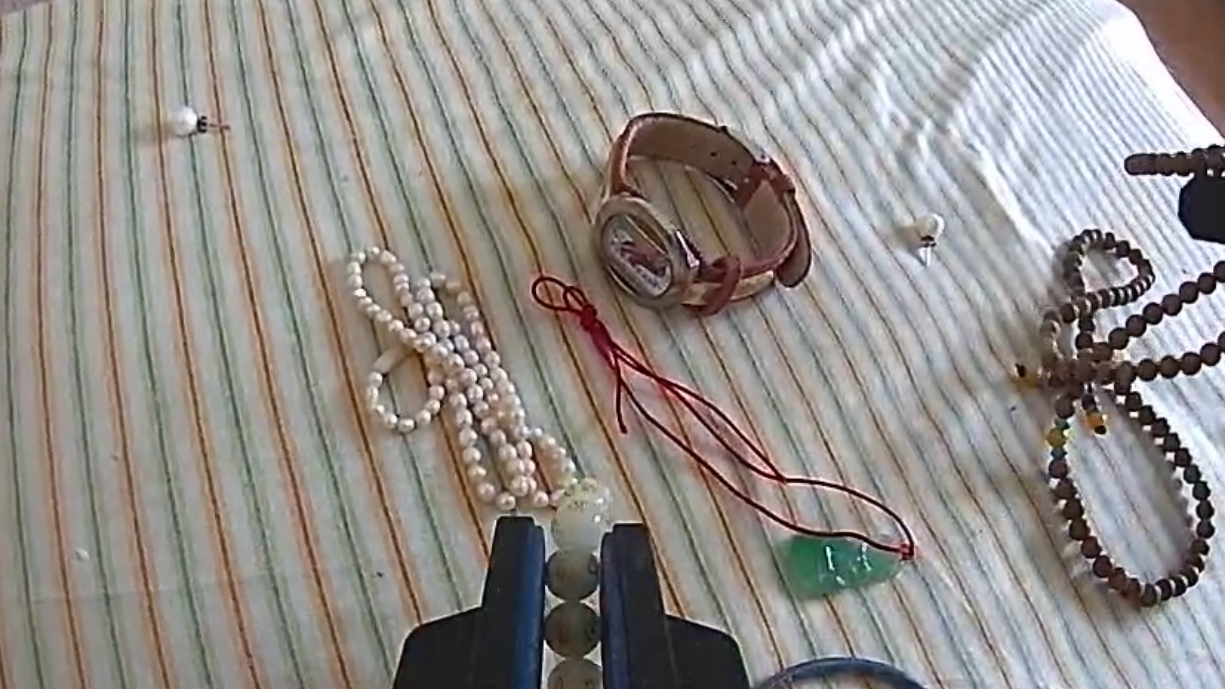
Q: Looking at the picture, would you say the striped cloth at (x=145, y=535) is left or right of the brown watch?
A: left
Q: Is the width of the brown watch larger than 3 cm? Yes or no?
A: yes
Q: To be placed on the striped cloth at (x=145, y=535), does the brown watch have to go down or up in the frame?
A: down
